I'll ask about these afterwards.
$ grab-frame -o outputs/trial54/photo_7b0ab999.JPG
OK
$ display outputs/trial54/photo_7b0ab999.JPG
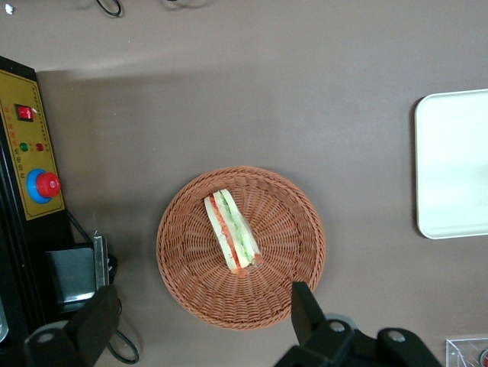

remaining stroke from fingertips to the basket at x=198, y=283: 373 mm.
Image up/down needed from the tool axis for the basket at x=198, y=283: Down.
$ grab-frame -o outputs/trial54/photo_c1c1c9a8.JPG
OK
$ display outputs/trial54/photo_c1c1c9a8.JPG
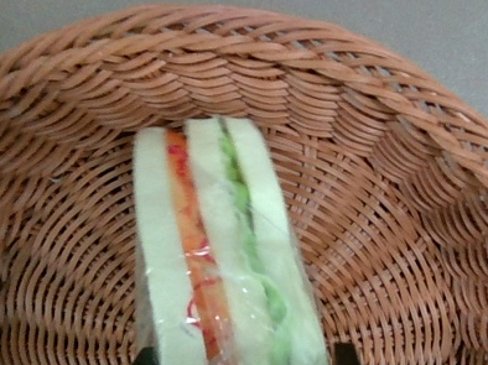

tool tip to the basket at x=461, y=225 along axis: 41 mm.
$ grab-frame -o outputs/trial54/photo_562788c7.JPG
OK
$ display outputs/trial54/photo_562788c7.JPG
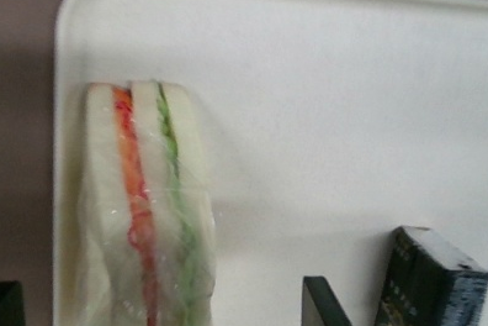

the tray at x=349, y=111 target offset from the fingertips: Right 78 mm, up 45 mm, forward 103 mm.
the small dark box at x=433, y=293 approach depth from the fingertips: 60 mm.
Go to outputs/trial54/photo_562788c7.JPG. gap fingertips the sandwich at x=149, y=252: 21 mm.
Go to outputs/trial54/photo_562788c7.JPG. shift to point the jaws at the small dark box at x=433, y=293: Right 111 mm, down 38 mm.
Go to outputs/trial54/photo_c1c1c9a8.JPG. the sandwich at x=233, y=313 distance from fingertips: 39 mm.
